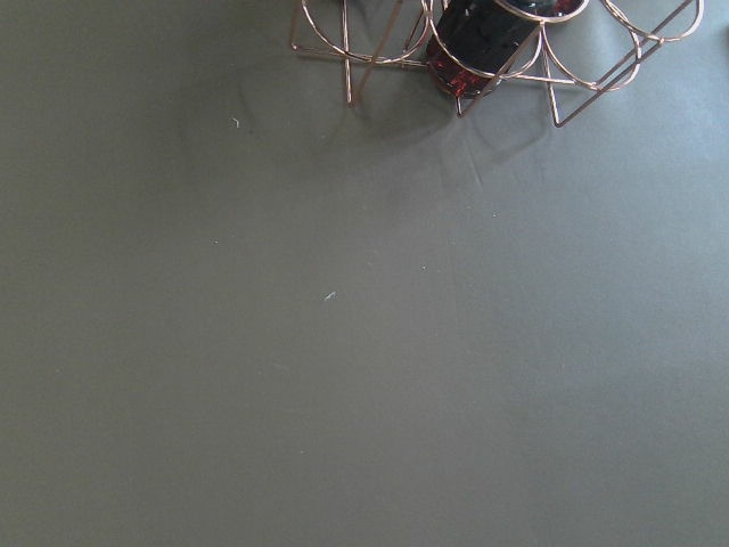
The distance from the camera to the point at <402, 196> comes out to 0.39 meters.
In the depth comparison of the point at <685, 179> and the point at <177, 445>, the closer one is the point at <177, 445>.
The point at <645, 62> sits 0.50 meters from the camera.
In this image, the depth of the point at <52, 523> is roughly 0.29 meters.
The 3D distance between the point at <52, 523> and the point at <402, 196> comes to 0.30 meters.
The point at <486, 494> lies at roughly 0.36 meters from the camera.
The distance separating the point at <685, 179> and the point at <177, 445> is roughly 0.47 meters.
